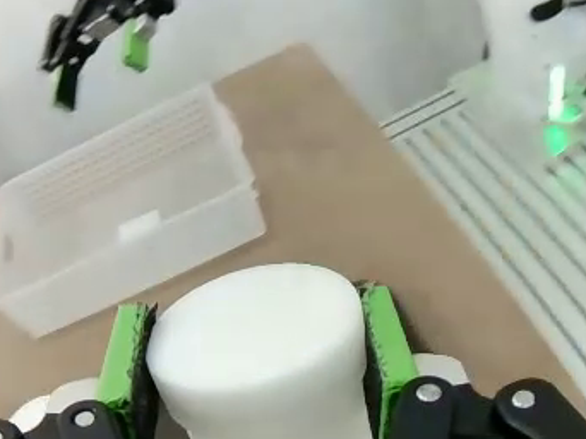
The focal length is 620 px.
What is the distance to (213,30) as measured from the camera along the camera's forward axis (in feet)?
4.972

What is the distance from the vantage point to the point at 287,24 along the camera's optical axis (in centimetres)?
157.0

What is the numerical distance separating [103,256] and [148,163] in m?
0.210

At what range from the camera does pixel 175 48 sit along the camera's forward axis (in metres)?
1.513

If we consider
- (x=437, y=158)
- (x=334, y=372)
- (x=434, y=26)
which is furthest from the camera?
(x=434, y=26)

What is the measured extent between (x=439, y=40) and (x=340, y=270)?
4.501 feet

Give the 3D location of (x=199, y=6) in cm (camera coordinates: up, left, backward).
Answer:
(52.7, 22.7, -146.4)

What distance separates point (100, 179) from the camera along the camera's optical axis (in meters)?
0.731

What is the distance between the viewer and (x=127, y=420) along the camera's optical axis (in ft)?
0.371

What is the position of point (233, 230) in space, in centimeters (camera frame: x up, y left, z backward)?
(-1.1, 5.6, -59.3)

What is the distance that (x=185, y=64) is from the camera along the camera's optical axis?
1548mm

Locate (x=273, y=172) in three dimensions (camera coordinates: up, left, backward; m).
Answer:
(0.051, 0.021, -0.676)

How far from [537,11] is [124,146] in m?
0.524

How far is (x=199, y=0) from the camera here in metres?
1.454

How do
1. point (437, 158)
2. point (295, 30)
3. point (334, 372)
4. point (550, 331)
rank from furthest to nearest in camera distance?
point (295, 30)
point (437, 158)
point (550, 331)
point (334, 372)

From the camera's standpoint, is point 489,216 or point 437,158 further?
point 437,158

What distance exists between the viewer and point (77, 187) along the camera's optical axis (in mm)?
728

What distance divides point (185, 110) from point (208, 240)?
20.1cm

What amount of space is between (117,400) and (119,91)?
5.012 feet

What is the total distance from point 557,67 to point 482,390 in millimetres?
469

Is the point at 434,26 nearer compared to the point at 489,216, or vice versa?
the point at 489,216

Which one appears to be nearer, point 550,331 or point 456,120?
point 550,331

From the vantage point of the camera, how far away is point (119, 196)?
2.399ft
